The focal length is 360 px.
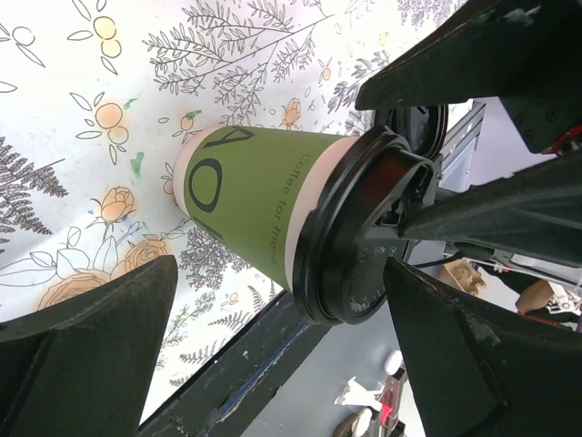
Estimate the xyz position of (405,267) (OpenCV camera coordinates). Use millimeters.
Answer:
(44, 16, 129)

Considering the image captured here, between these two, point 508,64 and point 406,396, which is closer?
point 508,64

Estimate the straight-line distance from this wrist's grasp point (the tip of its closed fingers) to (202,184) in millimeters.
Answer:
60

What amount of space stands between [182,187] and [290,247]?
0.289 feet

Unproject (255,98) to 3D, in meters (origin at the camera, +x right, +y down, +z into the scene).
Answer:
(-0.019, -0.079, 0.229)

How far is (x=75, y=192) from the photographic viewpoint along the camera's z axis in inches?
6.46

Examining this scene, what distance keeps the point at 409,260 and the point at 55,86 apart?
1.875 ft

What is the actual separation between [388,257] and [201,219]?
9.5 cm

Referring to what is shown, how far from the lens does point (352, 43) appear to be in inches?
11.38

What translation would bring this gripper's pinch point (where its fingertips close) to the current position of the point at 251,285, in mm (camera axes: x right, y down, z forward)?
(-25, 33, 140)

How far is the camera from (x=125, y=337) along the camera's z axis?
0.336ft

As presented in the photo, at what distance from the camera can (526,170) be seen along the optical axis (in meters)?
0.113

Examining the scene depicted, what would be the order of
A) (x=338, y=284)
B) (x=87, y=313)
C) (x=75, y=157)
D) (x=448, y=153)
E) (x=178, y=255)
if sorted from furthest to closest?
(x=448, y=153) → (x=178, y=255) → (x=75, y=157) → (x=338, y=284) → (x=87, y=313)

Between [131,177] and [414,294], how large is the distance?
0.145 m

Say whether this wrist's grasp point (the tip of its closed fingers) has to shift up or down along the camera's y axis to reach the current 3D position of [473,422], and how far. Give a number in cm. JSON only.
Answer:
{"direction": "down", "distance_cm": 2.8}

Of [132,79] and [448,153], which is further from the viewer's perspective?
[448,153]

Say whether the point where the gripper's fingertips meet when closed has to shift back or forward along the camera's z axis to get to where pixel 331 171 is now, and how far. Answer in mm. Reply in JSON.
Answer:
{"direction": "back", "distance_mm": 21}

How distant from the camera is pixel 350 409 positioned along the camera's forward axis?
634 mm

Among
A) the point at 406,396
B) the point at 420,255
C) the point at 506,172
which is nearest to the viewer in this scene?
the point at 420,255

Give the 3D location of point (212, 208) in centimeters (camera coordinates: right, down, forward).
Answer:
(-3.4, -0.7, 17.1)

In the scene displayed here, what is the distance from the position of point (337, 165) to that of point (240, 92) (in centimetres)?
11.6

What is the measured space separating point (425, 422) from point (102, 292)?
0.103m

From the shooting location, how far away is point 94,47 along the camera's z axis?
151mm

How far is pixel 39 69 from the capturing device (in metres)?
0.139

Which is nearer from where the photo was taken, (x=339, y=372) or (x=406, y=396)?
(x=339, y=372)

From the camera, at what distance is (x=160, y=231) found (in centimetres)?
20.7

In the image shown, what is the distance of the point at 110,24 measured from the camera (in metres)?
0.153
